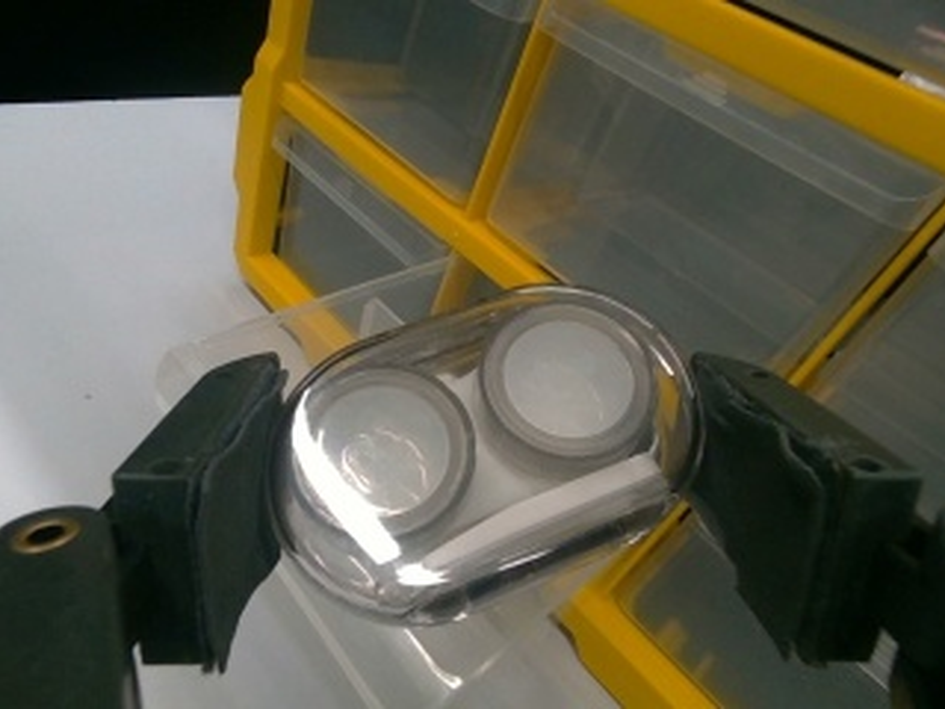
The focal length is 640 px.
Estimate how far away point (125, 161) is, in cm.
42.6
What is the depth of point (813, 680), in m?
0.19
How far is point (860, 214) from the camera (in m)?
0.15
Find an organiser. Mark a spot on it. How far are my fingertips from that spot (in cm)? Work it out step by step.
Where the fingertips would meet: at (480, 391), depth ≈ 11.2 cm
Organiser: at (698, 199), depth ≈ 18.1 cm
Forward = object depth - fingertip depth = 18.1 - 11.2 = 6.9 cm
Right of the fingertips ≈ 6.7 cm
Down from the fingertips ≈ -5.0 cm
Straight-line distance = sqrt(forward^2 + right^2 + down^2) = sqrt(6.9^2 + 6.7^2 + (-5.0)^2) = 10.8 cm
